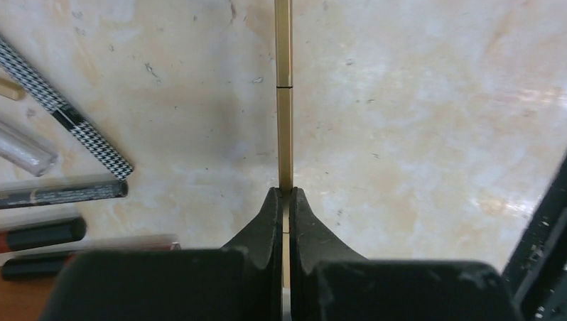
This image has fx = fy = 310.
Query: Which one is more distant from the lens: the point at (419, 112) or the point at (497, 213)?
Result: The point at (497, 213)
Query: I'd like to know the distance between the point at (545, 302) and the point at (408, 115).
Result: About 17.9 centimeters
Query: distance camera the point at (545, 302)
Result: About 21.3 centimeters
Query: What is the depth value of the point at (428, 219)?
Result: About 18.7 centimeters
